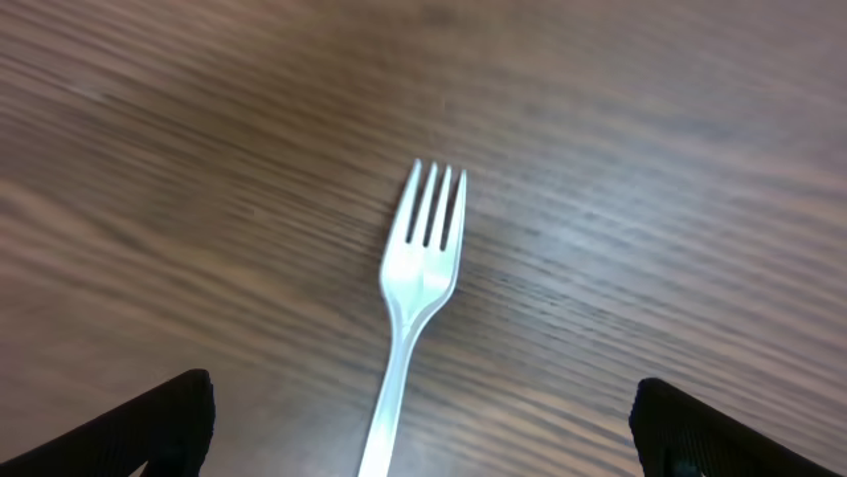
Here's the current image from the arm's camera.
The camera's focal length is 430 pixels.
Along the line the hand is pointing, how far ahead of the fingertips does the fork lie (centimetres)? Reply in plain English. That'd be 6.3 cm.
